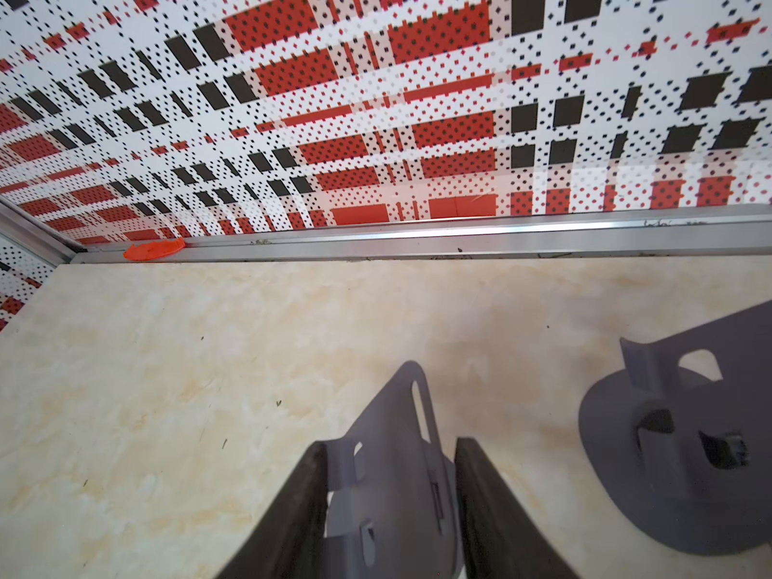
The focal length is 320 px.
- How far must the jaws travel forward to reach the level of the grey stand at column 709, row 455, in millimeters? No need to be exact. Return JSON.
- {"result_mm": 18}
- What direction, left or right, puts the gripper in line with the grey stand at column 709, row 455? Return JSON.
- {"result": "right"}
